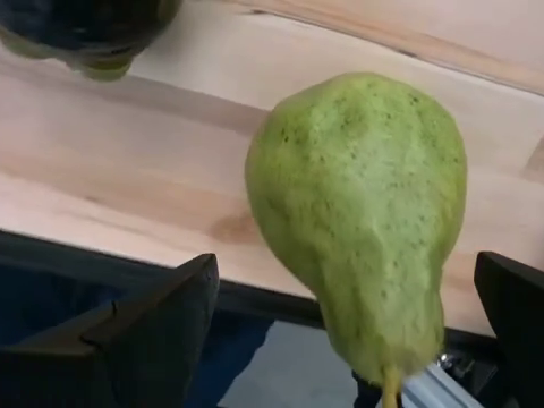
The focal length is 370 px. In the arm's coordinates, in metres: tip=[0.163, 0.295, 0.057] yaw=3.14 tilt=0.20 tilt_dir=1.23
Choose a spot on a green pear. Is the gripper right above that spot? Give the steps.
Green pear: pixel (362, 221)
Where the gripper would land: (353, 265)
Gap right in the image: about 0.001 m
Gap up in the image: about 0.020 m
Image right, in the arm's axes = (cos(yaw), sin(yaw)) = (cos(3.14), sin(3.14)) = (-1.000, 0.002)
Image up, in the arm's axes = (-sin(yaw), cos(yaw)) = (-0.002, -1.000)
Move = gap right * image right + gap up * image up = 0.001 * (-1.000, 0.002) + 0.020 * (-0.002, -1.000) = (-0.001, -0.020) m
New position = tip + move = (0.163, 0.295) + (-0.001, -0.020) = (0.162, 0.275) m
Length of the move = sqrt((-0.001)^2 + (-0.020)^2) = 0.02002 m
Lined up (within 0.02 m)? 0.02002 >= 0.02, so no
